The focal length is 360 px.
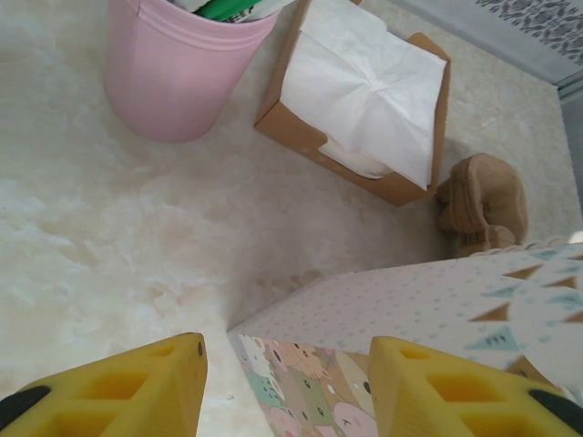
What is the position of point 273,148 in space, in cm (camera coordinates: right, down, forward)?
(-1.2, -7.7, 38.1)

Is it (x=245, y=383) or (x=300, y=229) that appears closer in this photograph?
(x=245, y=383)

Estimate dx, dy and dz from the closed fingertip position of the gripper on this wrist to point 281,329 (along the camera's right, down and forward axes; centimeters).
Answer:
(-0.4, 4.0, 15.2)

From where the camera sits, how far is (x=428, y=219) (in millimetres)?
465

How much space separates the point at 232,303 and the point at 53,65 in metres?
0.256

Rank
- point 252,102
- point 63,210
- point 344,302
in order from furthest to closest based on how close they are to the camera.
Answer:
point 252,102
point 63,210
point 344,302

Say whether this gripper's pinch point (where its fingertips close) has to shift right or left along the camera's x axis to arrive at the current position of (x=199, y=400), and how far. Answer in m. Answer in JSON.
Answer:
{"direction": "left", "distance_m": 0.022}

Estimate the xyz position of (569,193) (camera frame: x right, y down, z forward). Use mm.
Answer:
(525, -52, 654)

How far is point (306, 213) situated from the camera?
38.2 cm

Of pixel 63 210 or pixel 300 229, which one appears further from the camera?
pixel 300 229

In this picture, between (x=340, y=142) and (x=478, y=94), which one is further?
(x=478, y=94)

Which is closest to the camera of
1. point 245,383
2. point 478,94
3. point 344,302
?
point 344,302

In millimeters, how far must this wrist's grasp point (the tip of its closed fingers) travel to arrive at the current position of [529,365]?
71

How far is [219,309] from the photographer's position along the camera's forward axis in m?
0.318

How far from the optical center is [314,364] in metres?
0.198

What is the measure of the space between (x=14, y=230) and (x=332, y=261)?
0.281 m

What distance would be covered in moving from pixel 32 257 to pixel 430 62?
484mm

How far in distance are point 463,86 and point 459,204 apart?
26.6 cm

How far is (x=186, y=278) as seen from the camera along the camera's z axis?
12.23 inches

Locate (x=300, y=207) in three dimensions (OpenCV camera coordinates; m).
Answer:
(0.016, -0.015, 0.380)

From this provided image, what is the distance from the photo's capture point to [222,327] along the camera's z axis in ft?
1.034

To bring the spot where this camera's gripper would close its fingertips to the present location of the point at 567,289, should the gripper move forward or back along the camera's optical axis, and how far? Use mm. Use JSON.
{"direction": "forward", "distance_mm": 36}

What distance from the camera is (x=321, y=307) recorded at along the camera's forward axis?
25.6 cm

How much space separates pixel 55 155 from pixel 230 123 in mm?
158

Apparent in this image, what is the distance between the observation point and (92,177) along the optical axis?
294mm

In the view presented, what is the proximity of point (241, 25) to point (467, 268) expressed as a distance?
7.34 inches

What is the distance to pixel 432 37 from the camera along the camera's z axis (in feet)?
1.851
